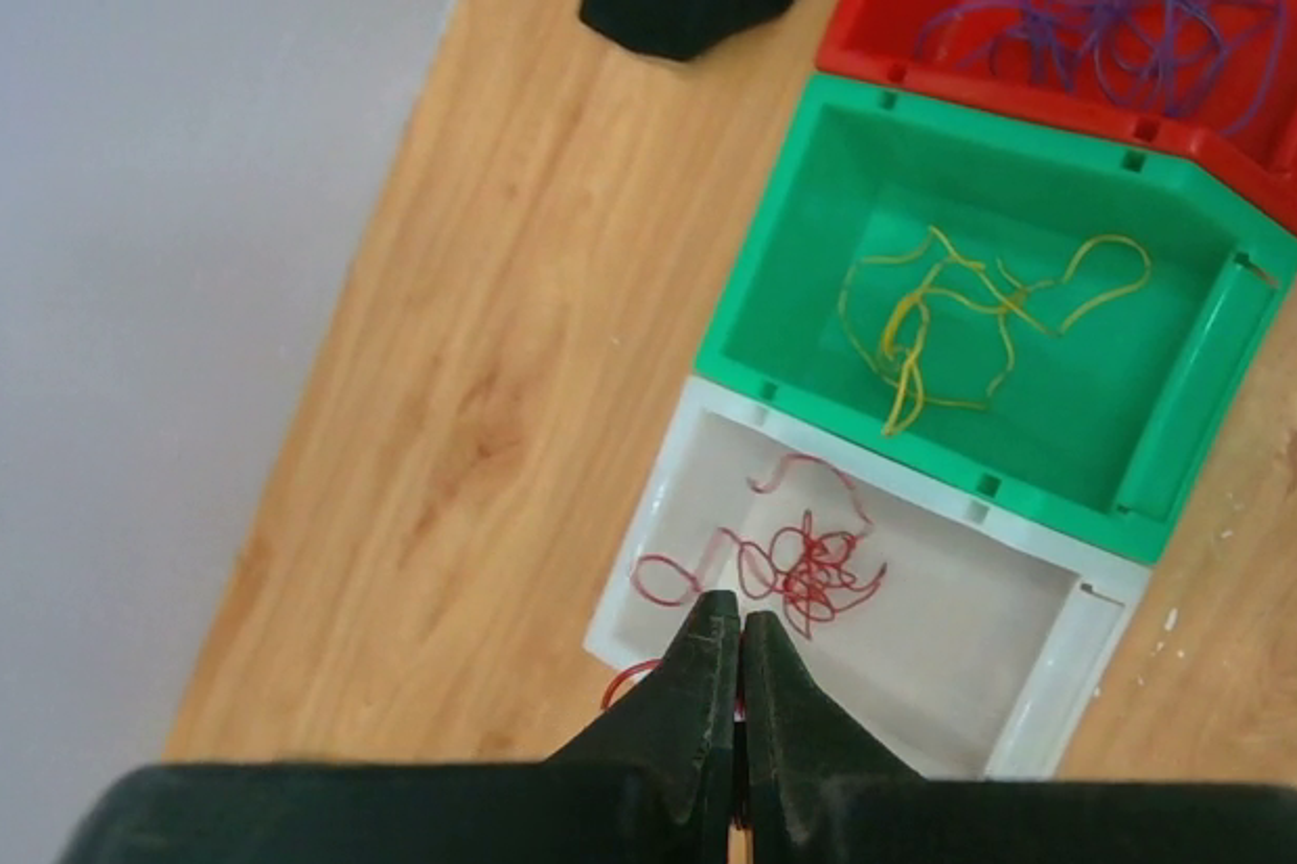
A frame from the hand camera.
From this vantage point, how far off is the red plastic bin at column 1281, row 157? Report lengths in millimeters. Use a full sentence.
The camera sees the red plastic bin at column 1281, row 157 at a depth of 295 mm.
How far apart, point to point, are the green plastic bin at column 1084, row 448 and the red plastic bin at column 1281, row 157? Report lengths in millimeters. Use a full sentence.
Taking depth into account, the green plastic bin at column 1084, row 448 and the red plastic bin at column 1281, row 157 are 119 mm apart.
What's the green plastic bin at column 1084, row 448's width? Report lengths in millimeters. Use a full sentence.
The true width of the green plastic bin at column 1084, row 448 is 120 mm.
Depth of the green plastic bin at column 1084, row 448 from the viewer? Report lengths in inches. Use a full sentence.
The green plastic bin at column 1084, row 448 appears at a camera distance of 14.1 in.
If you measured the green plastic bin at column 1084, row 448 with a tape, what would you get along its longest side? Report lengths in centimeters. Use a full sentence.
At its longest, the green plastic bin at column 1084, row 448 measures roughly 18.1 cm.
